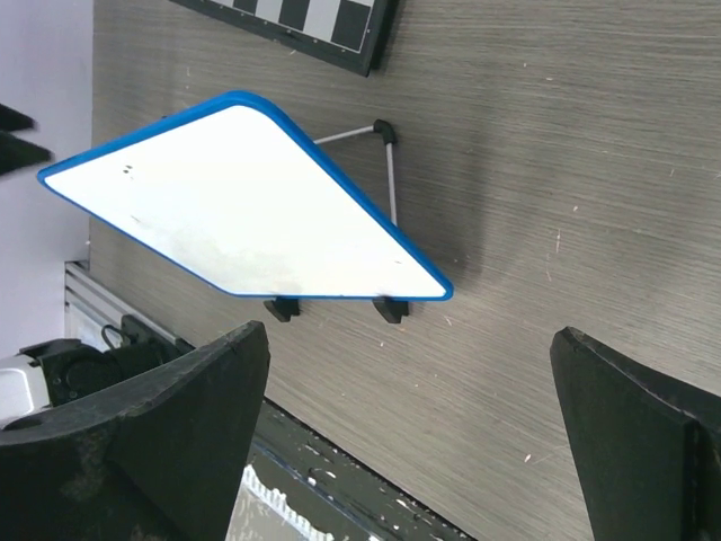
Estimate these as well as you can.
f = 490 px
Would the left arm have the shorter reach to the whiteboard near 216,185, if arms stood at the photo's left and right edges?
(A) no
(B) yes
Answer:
B
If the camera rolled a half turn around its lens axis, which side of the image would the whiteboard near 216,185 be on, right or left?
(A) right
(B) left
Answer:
A
